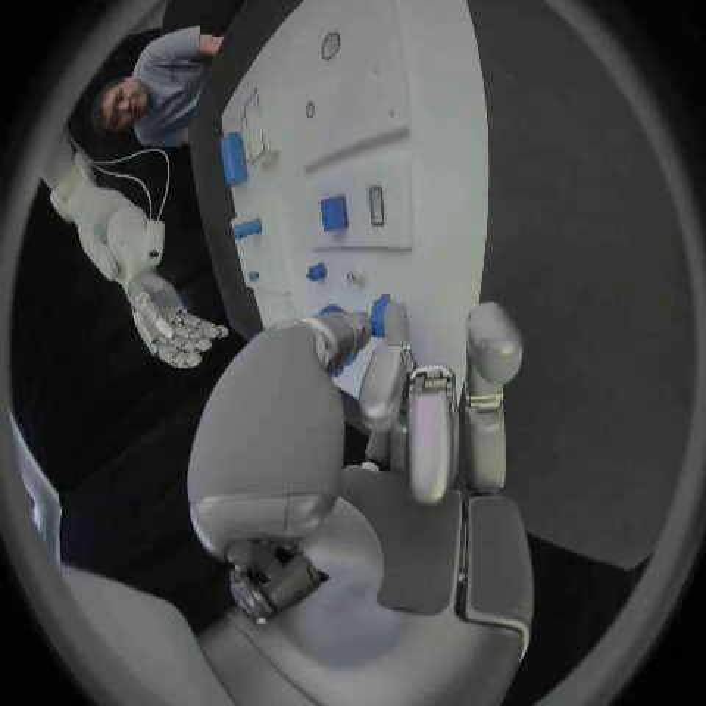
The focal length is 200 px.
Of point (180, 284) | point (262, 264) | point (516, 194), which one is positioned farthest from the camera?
point (180, 284)

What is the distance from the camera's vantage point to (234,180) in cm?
21.6

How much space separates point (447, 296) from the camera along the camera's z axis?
13.8 centimetres

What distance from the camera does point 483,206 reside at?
96mm

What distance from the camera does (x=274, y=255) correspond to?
0.815 ft

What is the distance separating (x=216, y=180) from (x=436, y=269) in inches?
18.59

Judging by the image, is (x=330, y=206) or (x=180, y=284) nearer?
(x=330, y=206)

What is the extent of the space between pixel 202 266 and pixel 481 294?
1178mm

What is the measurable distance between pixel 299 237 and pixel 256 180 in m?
0.11

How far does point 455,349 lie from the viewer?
15.1 centimetres

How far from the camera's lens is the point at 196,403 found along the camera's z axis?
0.90 m

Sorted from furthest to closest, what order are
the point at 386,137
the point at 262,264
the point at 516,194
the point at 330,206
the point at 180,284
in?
the point at 180,284 → the point at 262,264 → the point at 330,206 → the point at 386,137 → the point at 516,194

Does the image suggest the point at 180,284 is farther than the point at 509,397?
Yes

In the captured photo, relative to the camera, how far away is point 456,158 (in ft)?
0.30

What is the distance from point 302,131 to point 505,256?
19.1 centimetres

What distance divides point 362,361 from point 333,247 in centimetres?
10.8

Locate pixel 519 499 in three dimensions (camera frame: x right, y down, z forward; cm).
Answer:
(19.4, 13.7, 16.3)

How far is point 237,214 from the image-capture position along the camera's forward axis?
0.953 ft

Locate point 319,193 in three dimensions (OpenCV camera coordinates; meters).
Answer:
(-0.033, -0.122, 0.166)

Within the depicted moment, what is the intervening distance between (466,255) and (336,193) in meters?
0.11

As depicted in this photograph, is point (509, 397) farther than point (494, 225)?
Yes

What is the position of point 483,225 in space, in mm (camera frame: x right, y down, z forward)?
(80, -64, 101)

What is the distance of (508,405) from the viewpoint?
0.14 meters
